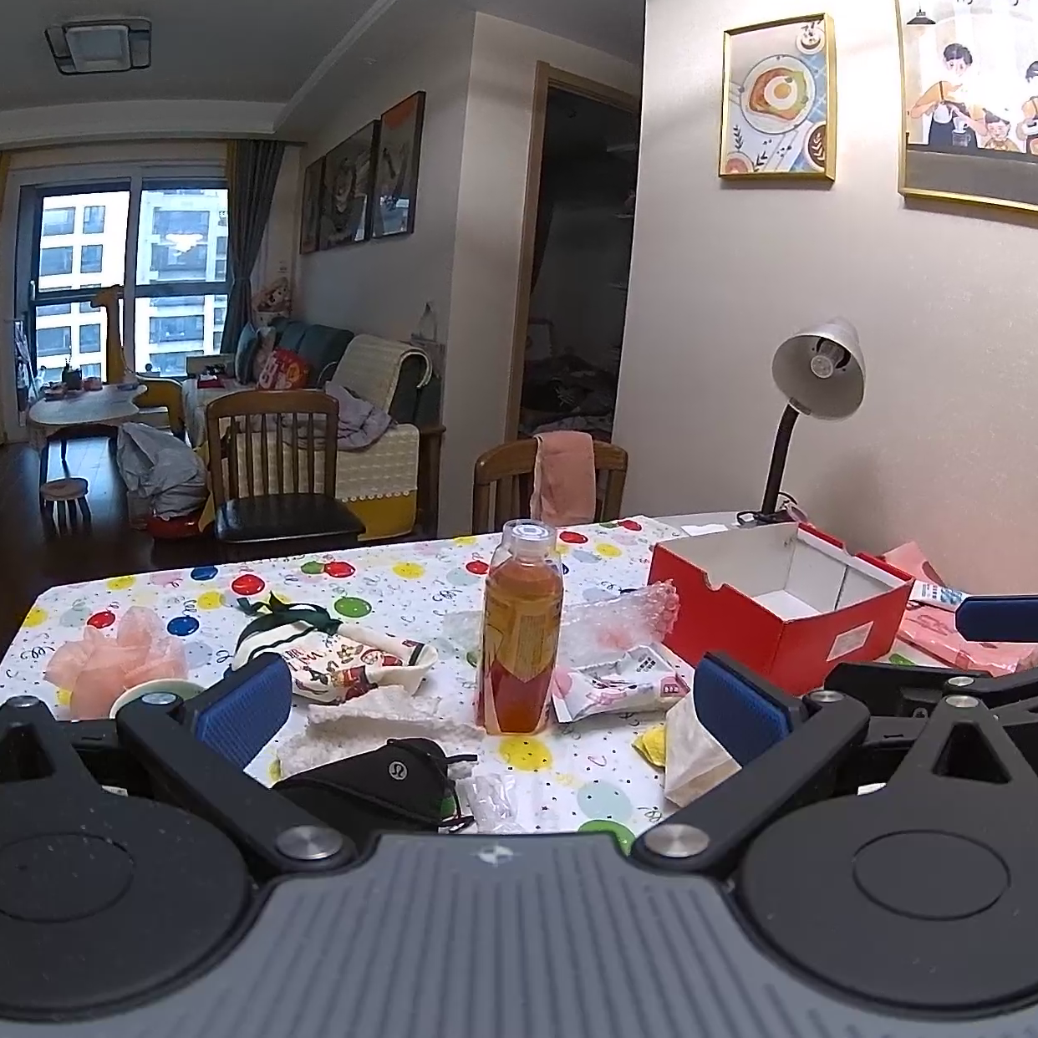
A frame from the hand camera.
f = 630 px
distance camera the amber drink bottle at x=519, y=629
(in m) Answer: 0.491 m
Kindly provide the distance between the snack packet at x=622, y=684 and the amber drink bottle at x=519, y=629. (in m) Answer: 0.151 m
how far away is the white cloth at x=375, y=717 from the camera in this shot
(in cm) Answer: 44.2 cm
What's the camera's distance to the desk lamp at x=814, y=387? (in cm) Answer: 80.8 cm
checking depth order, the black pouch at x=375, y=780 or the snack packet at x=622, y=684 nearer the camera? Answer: The black pouch
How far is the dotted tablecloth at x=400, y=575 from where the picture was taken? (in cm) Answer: 81.2 cm
